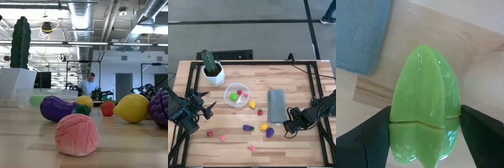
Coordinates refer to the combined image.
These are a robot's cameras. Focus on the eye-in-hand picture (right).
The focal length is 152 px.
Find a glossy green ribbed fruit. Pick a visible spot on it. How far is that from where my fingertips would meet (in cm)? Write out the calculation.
Where the fingertips would meet: pixel (427, 110), depth ≈ 10.9 cm
Glossy green ribbed fruit: pixel (424, 109), depth ≈ 9.1 cm
Forward = object depth − fingertip depth = 9.1 − 10.9 = -1.8 cm
Right of the fingertips ≈ -0.3 cm
Down from the fingertips ≈ -0.3 cm
Straight-line distance = √(forward² + right² + down²) = √((-1.8)² + (-0.3)² + (-0.3)²) = 1.8 cm
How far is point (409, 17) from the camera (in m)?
0.108
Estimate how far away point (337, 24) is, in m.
0.097
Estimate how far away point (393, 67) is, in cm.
11.9
